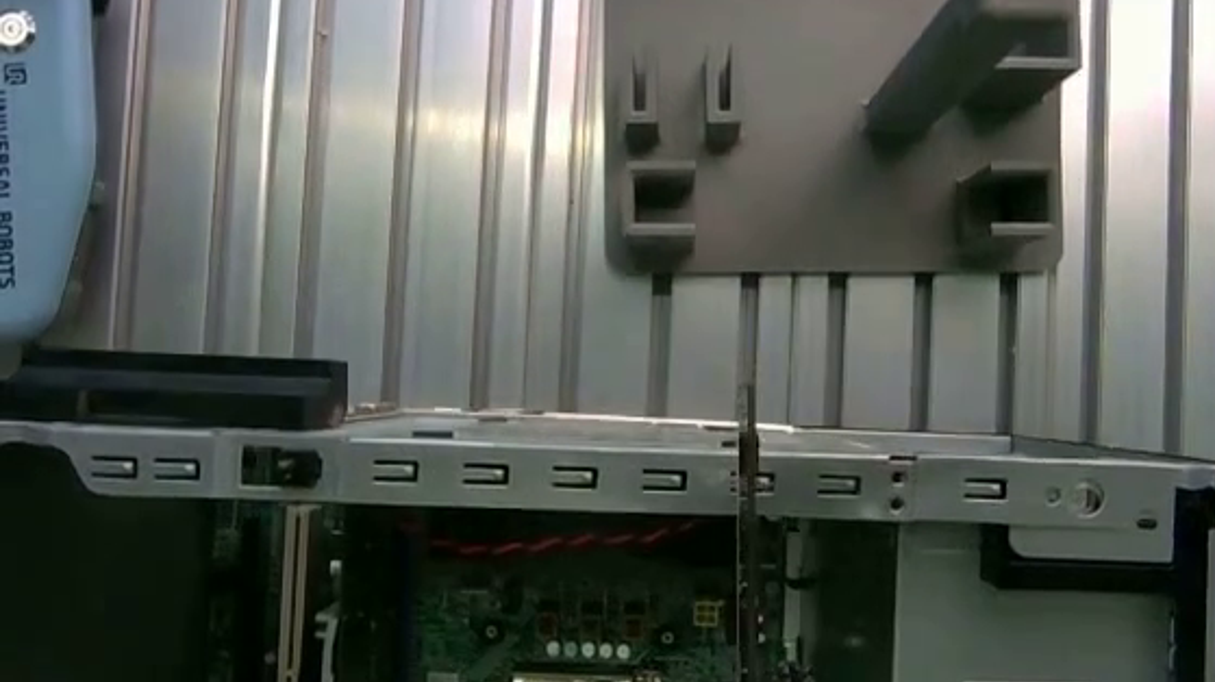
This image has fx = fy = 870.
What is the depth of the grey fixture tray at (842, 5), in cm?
37.1
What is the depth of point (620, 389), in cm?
38.6
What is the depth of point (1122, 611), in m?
0.232
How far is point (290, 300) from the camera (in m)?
0.381
